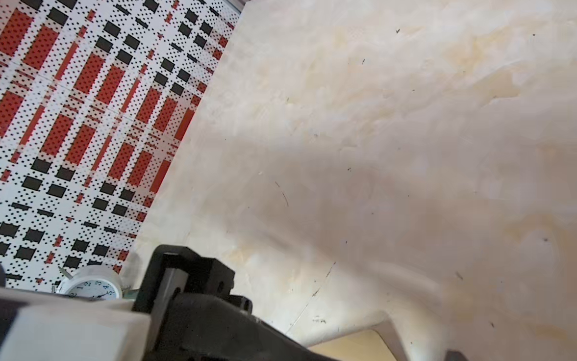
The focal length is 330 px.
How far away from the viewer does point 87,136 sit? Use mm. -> 692 millimetres.
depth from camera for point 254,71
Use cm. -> 57.8 centimetres.
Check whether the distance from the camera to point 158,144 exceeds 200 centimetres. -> No.
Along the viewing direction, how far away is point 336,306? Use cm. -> 27.6 centimetres.
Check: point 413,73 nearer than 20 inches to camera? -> Yes.
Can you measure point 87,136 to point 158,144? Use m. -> 0.116 metres.
